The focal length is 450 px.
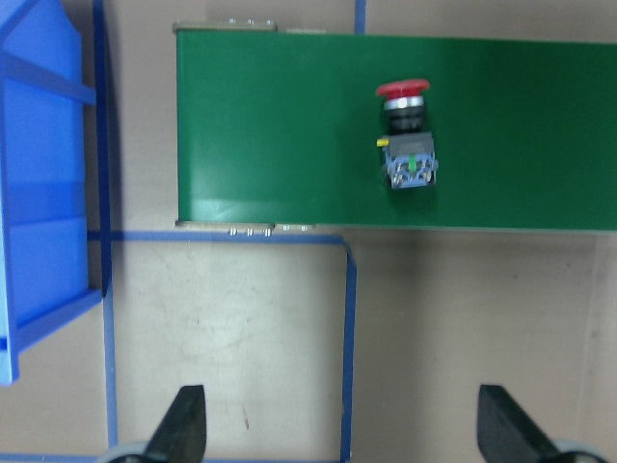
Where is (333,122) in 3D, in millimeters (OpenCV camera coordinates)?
(17, -87, 354)

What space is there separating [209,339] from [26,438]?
22.0cm

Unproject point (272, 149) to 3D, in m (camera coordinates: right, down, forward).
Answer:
(-0.031, -0.066, 0.357)

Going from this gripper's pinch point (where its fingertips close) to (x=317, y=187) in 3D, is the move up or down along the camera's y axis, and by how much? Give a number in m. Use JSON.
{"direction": "up", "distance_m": 0.094}

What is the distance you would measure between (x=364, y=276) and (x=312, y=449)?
0.19m

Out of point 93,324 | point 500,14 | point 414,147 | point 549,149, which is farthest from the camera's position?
point 93,324

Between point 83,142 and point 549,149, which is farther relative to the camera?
point 83,142

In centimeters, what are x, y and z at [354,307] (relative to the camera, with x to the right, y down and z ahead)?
(4.3, 7.3, 44.3)

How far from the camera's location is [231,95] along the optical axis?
35.1cm

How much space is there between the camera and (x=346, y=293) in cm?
44.1

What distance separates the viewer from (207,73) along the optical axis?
0.35 m

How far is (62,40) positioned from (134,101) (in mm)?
73

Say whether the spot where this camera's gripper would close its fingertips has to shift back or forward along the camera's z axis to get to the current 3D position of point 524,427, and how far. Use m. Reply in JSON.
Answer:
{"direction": "back", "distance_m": 0.043}

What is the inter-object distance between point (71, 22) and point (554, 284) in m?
0.52

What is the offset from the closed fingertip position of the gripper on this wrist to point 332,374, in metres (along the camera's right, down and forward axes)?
(0.009, 0.085, 0.291)

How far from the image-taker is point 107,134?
16.60 inches

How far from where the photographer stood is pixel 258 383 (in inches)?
17.80

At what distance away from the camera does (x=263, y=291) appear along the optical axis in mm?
441

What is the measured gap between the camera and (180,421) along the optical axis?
121 millimetres

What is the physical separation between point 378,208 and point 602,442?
1.170ft

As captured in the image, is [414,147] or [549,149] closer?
[414,147]

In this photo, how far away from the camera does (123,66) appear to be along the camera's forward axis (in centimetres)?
41.3

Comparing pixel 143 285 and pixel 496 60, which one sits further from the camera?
pixel 143 285

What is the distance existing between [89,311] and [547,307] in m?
0.45

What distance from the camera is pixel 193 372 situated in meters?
0.45

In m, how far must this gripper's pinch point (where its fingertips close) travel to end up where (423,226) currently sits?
0.23

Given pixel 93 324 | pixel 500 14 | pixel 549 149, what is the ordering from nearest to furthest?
pixel 549 149 → pixel 500 14 → pixel 93 324
